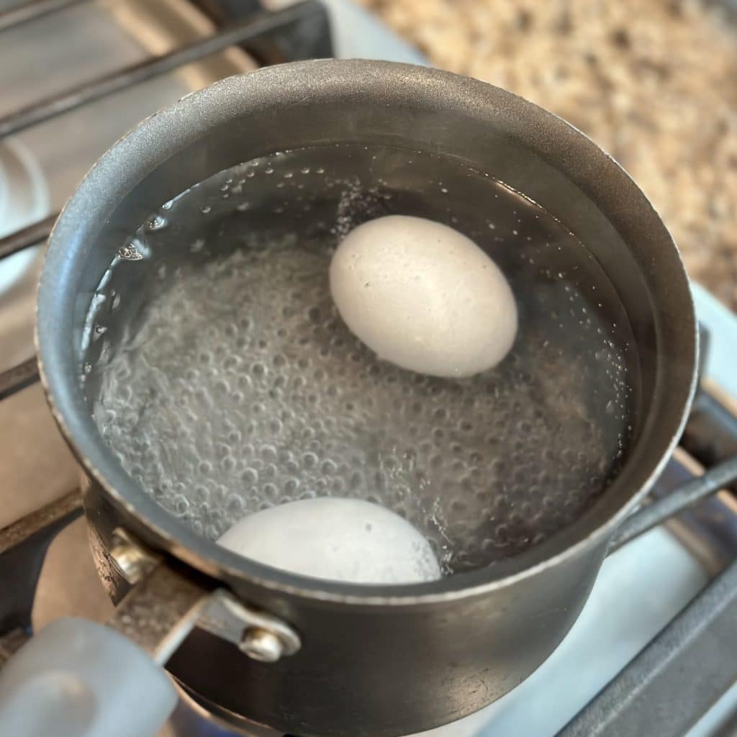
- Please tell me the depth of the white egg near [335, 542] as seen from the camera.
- 35.7 cm.
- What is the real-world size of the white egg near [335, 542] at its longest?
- 5.3 cm.
